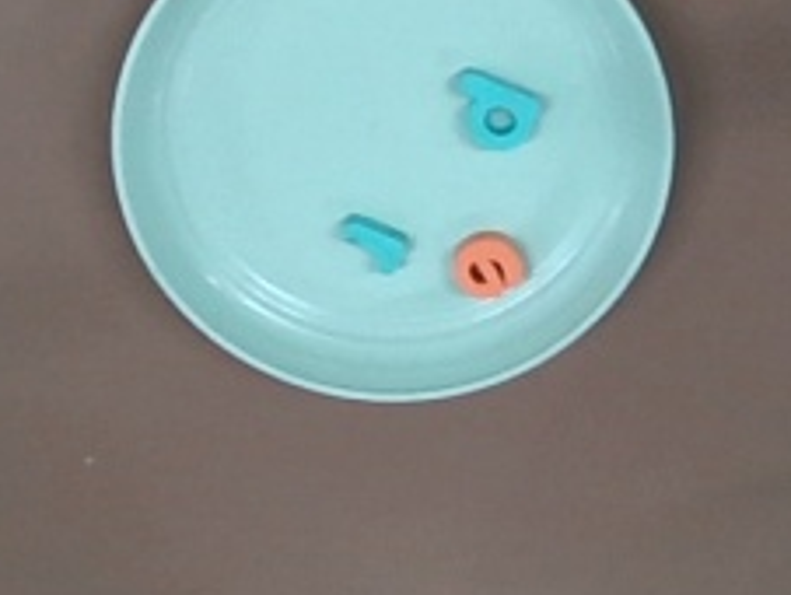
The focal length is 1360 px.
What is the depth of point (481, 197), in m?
0.508
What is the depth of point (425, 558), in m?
0.579
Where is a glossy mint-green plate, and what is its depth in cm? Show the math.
Location: (288, 106)
Opposite edges: (113, 141), (670, 141)
Size in pixels = 670 - 113 = 557 px
Actual size ≈ 19.7 cm
Depth = focal length · actual size / size in pixels = 1360 · 19.7 / 557 = 48.1 cm
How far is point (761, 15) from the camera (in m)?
0.485
